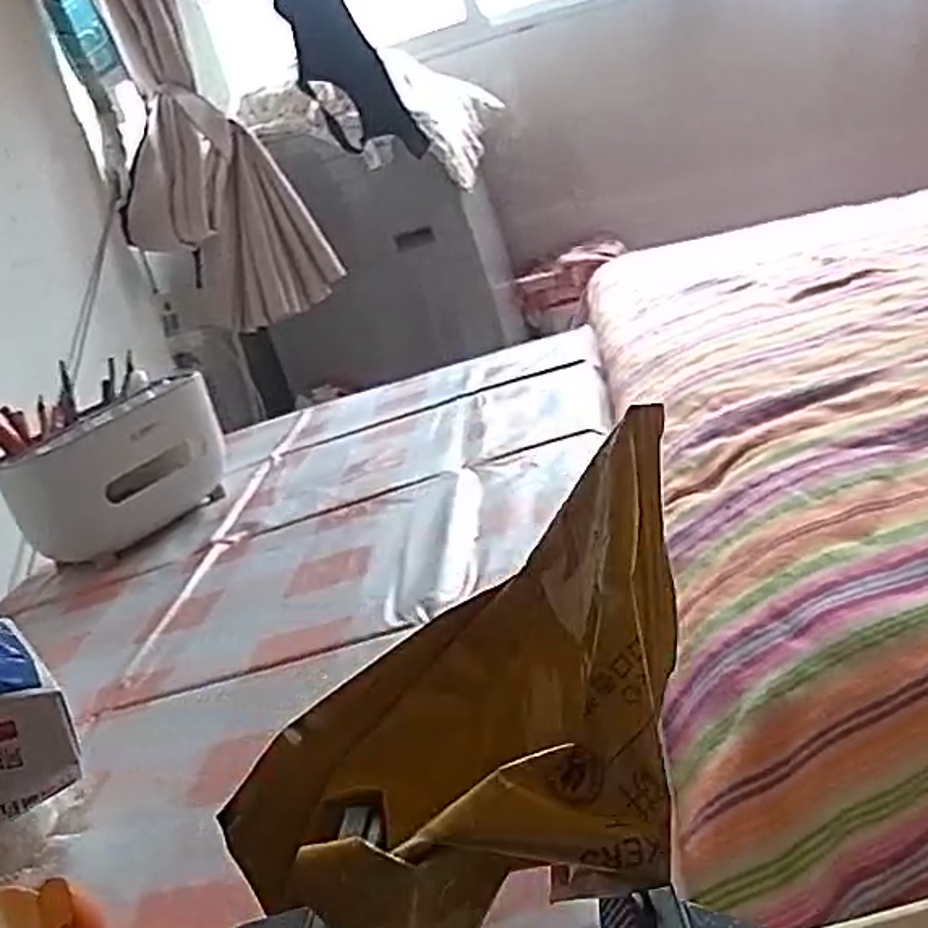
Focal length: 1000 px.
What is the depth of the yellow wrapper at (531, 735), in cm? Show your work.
Real span ≈ 4.2 cm
Opposite edges: (428, 624), (664, 878)
Span in pixels = √((664 − 428)² + (878 − 624)²) = 347 px
Distance from the camera = focal length × real span ÷ span in pixels = 1000 × 4.2 ÷ 347 = 12.1 cm
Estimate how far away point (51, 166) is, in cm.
145.2
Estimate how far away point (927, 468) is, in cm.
45.6
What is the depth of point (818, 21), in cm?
231.7
